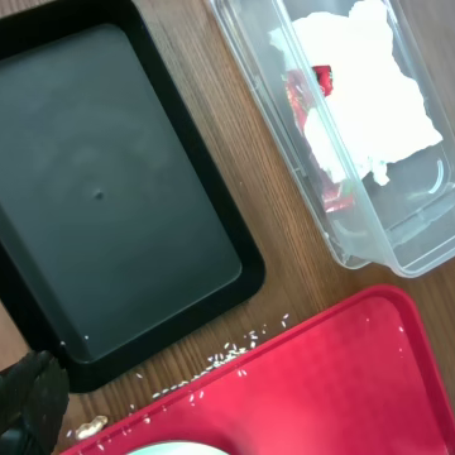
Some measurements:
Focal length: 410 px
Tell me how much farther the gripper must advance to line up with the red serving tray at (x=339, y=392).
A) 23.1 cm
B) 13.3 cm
A

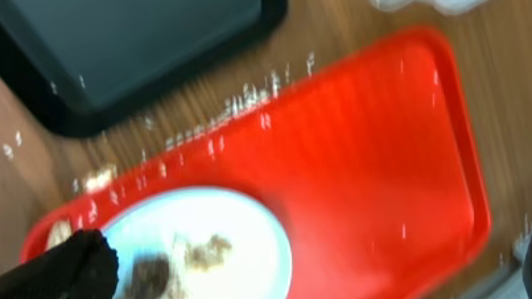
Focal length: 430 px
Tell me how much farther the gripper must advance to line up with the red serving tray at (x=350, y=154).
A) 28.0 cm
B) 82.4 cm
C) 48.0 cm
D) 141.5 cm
A

